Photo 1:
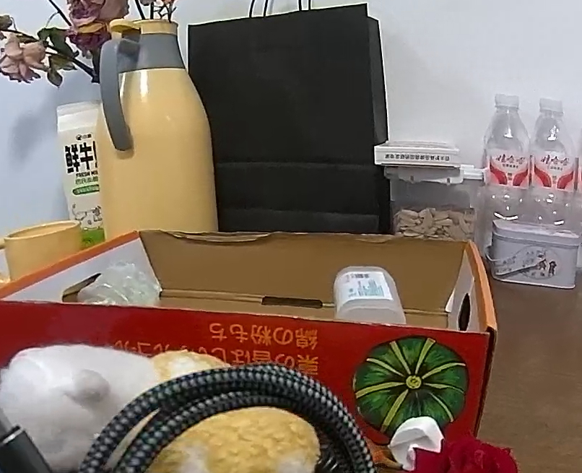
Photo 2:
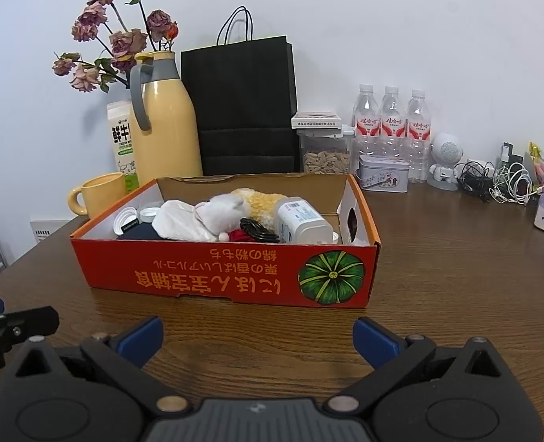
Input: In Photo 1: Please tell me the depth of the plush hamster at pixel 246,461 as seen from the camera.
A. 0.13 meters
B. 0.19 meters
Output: B
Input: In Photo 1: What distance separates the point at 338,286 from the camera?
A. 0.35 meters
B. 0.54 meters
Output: A
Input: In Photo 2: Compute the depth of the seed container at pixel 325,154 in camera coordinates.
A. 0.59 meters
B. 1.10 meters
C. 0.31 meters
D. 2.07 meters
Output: A
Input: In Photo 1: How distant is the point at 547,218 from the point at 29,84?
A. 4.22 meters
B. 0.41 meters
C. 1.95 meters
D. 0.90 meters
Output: D
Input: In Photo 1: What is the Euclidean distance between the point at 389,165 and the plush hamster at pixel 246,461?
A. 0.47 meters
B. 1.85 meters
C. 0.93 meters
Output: A
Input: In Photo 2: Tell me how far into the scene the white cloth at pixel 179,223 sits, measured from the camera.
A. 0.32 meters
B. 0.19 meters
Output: A
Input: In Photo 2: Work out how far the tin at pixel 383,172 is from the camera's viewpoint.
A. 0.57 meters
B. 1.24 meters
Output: A
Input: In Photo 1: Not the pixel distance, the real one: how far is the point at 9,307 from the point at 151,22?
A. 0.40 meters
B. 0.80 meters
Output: A
